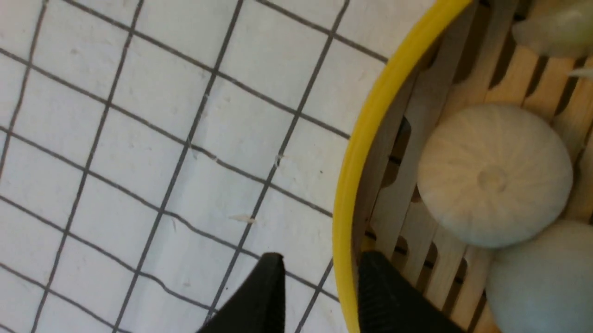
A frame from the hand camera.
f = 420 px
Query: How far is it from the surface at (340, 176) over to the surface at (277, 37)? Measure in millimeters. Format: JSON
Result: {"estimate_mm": 84}
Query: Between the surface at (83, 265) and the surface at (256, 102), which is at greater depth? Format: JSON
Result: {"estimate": "surface at (83, 265)"}
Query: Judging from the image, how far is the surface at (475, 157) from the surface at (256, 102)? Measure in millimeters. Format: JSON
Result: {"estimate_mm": 109}
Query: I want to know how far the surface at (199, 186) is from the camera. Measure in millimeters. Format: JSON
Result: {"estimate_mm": 224}
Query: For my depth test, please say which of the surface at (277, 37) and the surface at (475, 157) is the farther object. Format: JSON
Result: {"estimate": "surface at (277, 37)"}
